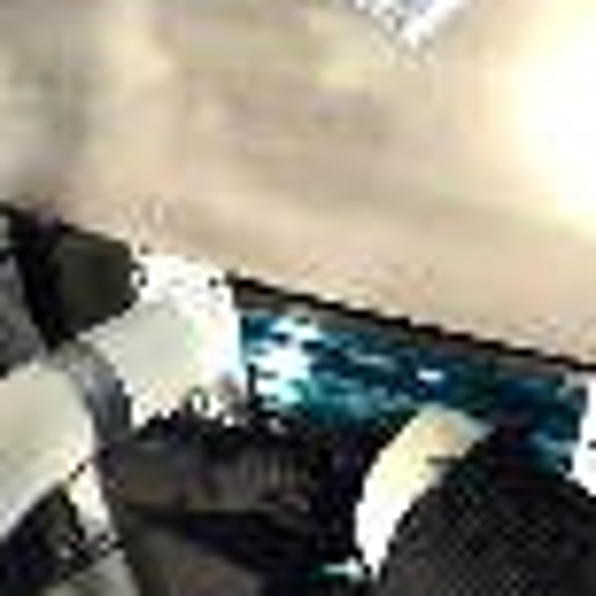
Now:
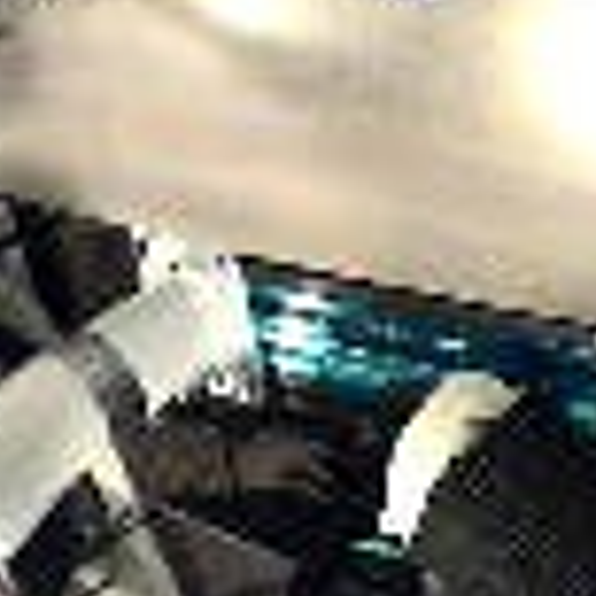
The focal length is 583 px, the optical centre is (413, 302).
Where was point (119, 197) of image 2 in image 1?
[116, 212]
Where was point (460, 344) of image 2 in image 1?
[439, 375]
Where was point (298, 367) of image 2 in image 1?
[281, 391]
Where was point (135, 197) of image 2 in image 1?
[132, 214]
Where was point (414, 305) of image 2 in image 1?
[398, 335]
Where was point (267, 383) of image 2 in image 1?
[251, 406]
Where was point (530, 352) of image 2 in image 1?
[506, 386]
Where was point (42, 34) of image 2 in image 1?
[53, 52]
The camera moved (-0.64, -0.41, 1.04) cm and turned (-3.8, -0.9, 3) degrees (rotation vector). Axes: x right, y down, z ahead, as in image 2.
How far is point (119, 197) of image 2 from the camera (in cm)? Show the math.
Match in image 1: (116, 212)
Lens distortion: too large to triangulate
Estimated depth ≈ 40.8 cm
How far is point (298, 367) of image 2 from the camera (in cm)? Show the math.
Match in image 1: (281, 391)
Lens distortion: small
Corrected for the turn = (281, 391) rotated by (3.8, 0.9, -3) degrees = (295, 358)
Shift in y = 358 - 367 = -9 px, too small to triangulate
Estimated depth ≈ 54.3 cm
